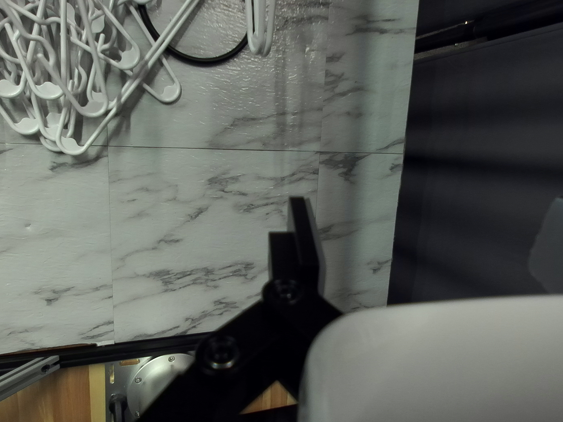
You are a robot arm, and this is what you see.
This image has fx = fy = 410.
depth at pixel [452, 375]:
6.6 centimeters
camera depth of pixel [275, 156]:
62.4 centimeters
pixel [308, 53] distance from viewpoint:
61.5 centimeters
est. distance pixel [466, 295] to pixel [452, 375]:
76.8 centimeters
